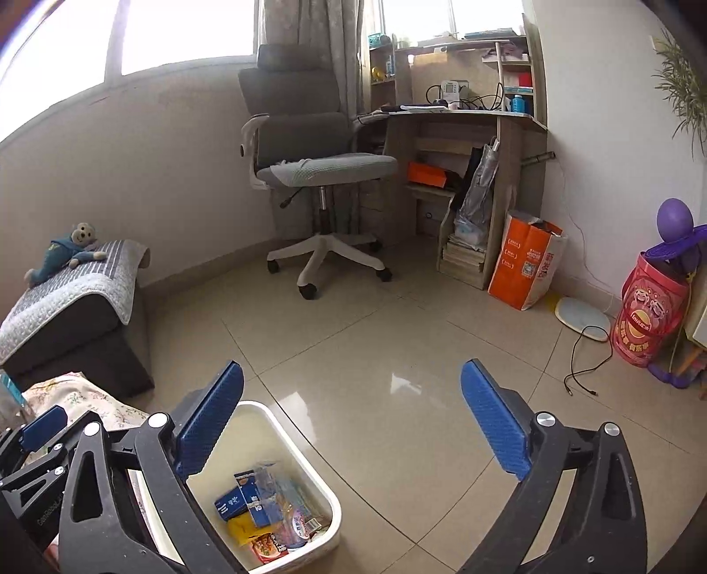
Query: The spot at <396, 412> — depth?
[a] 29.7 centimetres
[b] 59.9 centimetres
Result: b
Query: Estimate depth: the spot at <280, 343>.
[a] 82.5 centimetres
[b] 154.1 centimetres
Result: a
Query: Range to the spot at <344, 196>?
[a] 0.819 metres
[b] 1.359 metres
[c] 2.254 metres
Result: b
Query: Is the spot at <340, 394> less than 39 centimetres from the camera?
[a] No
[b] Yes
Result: a
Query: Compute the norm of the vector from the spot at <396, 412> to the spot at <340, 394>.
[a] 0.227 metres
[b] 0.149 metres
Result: b
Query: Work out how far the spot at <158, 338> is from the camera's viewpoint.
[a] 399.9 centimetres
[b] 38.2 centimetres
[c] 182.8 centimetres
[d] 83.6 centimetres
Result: d
